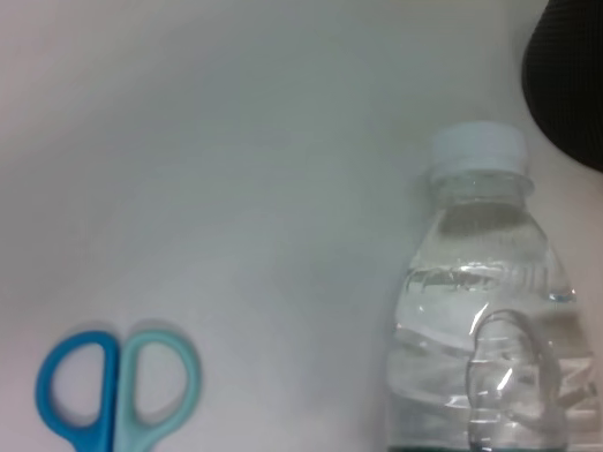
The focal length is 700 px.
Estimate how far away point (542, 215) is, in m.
0.254
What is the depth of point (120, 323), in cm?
24.2
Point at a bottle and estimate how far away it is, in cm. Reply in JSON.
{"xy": [487, 331], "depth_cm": 20.6}
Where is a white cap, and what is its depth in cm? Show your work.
Location: (477, 145)
Opposite edges: (433, 153), (526, 146)
Size in pixels = sqrt((526 - 433)**2 + (153 - 146)**2) = 93 px
Actual size ~ 3.2 cm
Distance from the camera = focal length * actual size / size in pixels = 700 * 3.2 / 93 = 24.1 cm
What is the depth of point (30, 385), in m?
0.235
